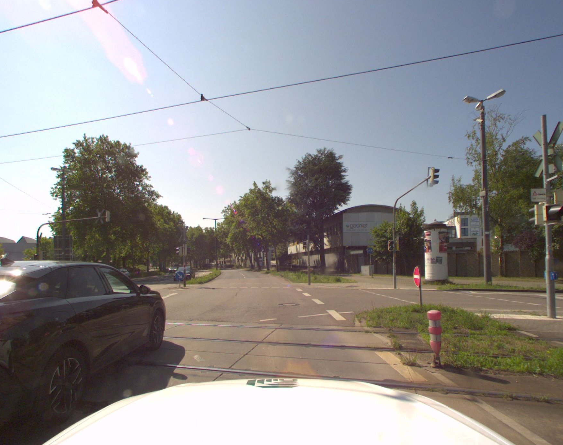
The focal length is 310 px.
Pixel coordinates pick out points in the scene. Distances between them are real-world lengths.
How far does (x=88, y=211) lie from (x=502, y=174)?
4142 centimetres

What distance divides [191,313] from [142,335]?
14.5ft

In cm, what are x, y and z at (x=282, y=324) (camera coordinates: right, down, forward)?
(0, 257, 773)

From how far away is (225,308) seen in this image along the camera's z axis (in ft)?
33.1

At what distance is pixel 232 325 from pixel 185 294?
8055mm

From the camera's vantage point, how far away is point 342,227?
45.7 metres

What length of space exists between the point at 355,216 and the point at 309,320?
39176 mm

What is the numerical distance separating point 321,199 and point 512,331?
38.4m

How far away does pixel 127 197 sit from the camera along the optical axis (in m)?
41.2

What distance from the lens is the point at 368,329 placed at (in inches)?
276

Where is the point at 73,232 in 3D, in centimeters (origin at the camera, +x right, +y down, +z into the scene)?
(-2614, 123, 3808)

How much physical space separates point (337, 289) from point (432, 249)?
8763 millimetres

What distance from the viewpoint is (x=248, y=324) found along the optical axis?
25.0ft

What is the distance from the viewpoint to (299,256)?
74588mm

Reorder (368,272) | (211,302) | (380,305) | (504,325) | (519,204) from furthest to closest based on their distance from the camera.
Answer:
(368,272) > (519,204) > (211,302) > (380,305) > (504,325)

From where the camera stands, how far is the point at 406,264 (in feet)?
109

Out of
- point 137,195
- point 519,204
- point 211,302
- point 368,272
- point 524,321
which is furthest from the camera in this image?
point 137,195

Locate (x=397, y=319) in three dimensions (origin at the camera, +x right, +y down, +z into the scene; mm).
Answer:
(2943, 2444, 7913)

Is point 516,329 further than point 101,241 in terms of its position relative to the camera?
No

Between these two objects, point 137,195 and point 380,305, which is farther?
point 137,195

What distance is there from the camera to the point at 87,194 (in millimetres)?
35857

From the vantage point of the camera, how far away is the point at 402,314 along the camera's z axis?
7.84 metres

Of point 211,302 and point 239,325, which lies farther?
point 211,302
